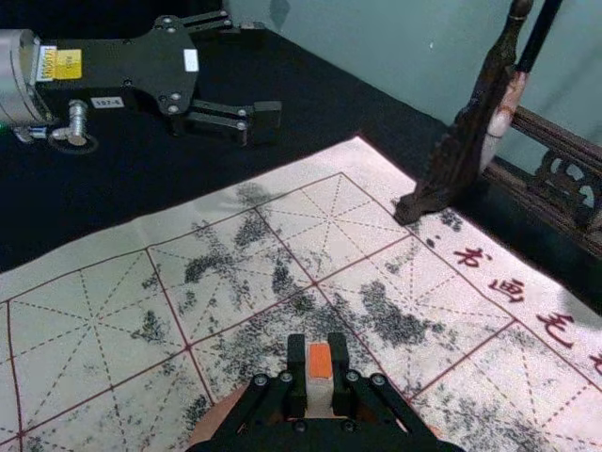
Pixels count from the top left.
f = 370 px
Out of the spot at pixel (78, 429) and the block at (320, 364), the one further from the camera is the spot at pixel (78, 429).
Measured from the camera, the spot at pixel (272, 208) is 34 cm away.
As the crow flies, the spot at pixel (525, 339) to the block at (320, 364) is 17 cm.
From where the picture was taken, the spot at pixel (136, 331) is about 25 cm away.
The camera's distance to the spot at pixel (244, 60) comes out to 57 cm.
